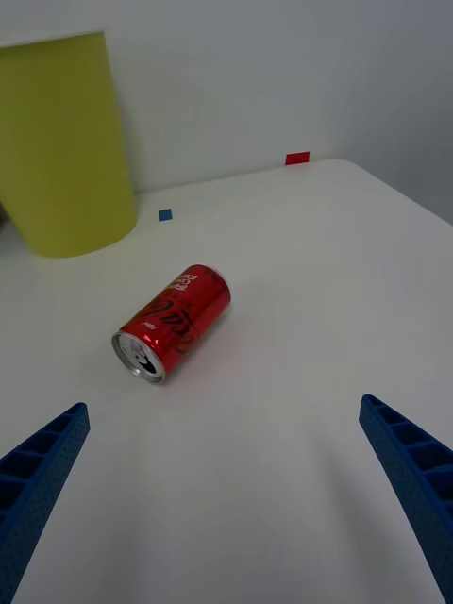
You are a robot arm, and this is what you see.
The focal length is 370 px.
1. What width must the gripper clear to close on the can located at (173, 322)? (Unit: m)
0.050 metres
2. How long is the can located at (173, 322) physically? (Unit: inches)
4.4 inches
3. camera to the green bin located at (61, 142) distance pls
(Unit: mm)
392 millimetres
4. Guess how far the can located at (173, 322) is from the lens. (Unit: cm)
28.7 centimetres
